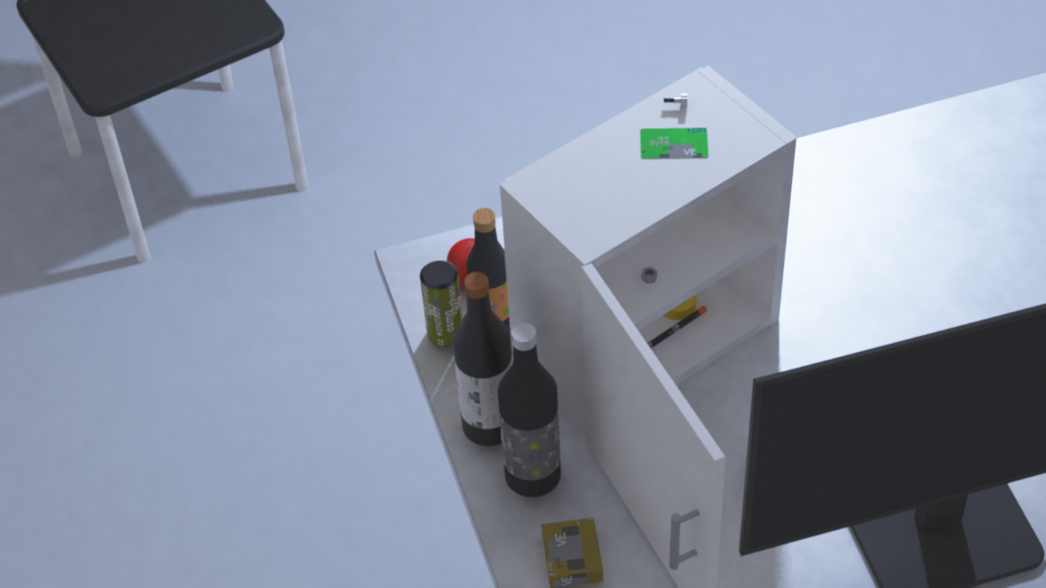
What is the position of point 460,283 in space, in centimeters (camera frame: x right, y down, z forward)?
(-9.0, -1.5, 274.1)

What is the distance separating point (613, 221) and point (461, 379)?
0.315m

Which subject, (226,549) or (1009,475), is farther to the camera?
(226,549)

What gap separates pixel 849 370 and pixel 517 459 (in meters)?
0.526

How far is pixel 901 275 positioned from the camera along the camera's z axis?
2.737 m

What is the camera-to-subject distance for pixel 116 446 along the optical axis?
3.718m

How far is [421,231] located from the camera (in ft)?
13.308

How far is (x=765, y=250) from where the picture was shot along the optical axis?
2.547 m

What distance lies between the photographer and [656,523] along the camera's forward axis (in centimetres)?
239.6

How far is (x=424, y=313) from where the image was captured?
265.0cm

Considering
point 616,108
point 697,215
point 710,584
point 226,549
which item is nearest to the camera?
point 710,584

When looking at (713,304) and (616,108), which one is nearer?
(713,304)

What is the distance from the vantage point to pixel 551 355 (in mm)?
2526

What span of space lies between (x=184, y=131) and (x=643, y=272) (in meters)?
2.045

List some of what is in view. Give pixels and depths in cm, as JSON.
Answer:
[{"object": "monitor", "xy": [907, 453], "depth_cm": 226.8}, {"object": "card", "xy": [674, 143], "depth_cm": 241.8}]

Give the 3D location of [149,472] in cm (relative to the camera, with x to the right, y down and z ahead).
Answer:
(-72.5, 34.8, 367.4)

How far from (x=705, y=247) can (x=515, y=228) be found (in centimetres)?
28.2

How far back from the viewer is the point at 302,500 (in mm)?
3617
